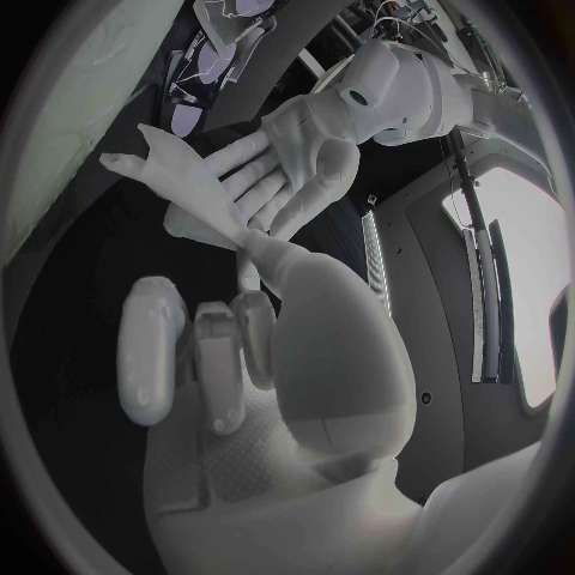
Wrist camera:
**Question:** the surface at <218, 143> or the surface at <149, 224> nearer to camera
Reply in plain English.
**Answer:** Between the surface at <218, 143> and the surface at <149, 224>, the one more in the foreground is the surface at <149, 224>.

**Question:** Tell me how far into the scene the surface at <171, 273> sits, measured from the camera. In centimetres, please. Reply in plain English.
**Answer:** Looking through the camera, the surface at <171, 273> is about 45.7 cm away.

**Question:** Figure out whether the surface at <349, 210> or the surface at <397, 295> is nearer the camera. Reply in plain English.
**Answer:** Between the surface at <397, 295> and the surface at <349, 210>, the one closer to the camera is the surface at <397, 295>.

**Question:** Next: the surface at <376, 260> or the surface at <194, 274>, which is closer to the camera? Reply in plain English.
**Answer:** Of the surface at <376, 260> and the surface at <194, 274>, the camera is closer to the surface at <194, 274>.

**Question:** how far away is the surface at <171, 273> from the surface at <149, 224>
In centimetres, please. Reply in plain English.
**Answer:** Straight-line distance, the surface at <149, 224> to the surface at <171, 273>: 16.7 cm.

